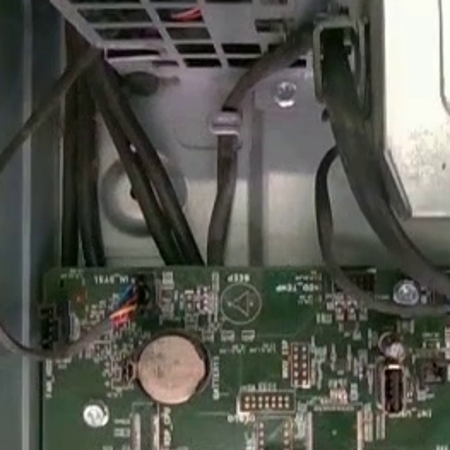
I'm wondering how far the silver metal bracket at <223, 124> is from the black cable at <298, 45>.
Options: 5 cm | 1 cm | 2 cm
5 cm
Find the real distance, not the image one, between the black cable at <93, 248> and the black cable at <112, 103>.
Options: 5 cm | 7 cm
5 cm
